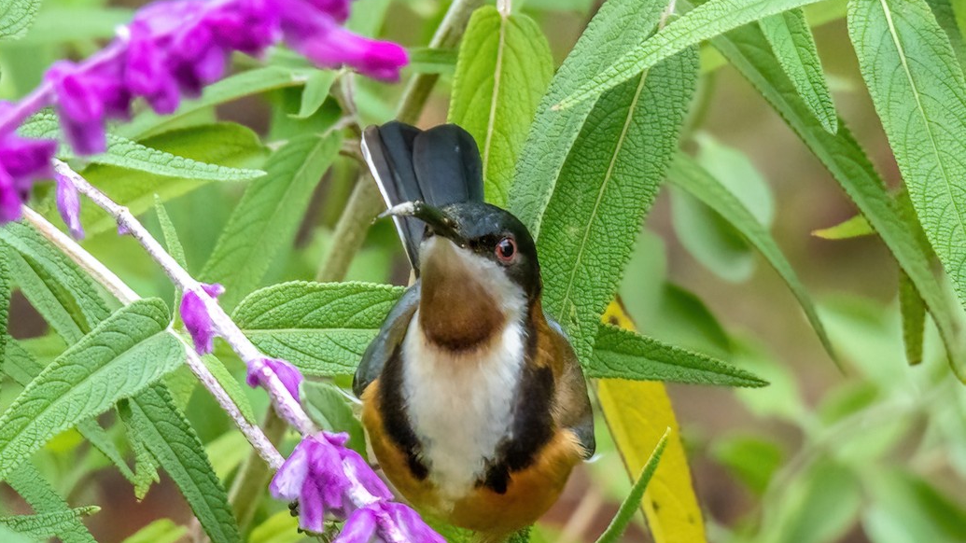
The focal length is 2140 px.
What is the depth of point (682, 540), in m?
0.437
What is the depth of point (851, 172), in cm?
40.5
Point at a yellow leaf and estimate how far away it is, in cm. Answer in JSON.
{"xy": [670, 521], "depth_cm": 43.9}
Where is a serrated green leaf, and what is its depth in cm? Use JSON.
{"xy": [609, 194], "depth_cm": 39.0}
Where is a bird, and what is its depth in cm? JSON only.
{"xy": [467, 351], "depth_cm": 42.5}
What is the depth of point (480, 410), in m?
0.427
